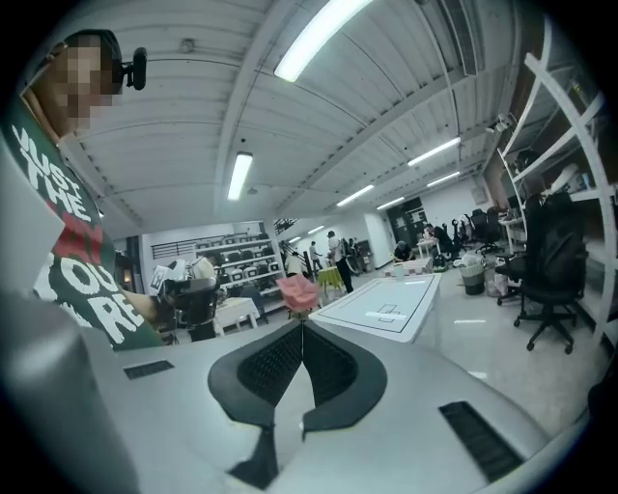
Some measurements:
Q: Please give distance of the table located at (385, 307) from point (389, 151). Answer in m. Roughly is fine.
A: 3.4 metres.
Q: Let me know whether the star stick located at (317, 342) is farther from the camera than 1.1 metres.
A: I can't tell, because I don't see any star stick.
